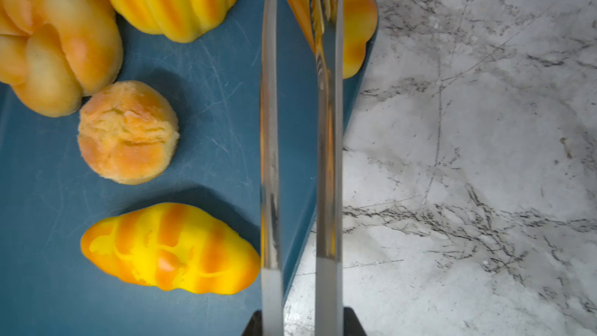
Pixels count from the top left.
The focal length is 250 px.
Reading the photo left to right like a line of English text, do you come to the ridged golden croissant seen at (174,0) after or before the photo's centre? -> before
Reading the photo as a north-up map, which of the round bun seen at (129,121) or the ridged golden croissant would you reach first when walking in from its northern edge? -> the ridged golden croissant
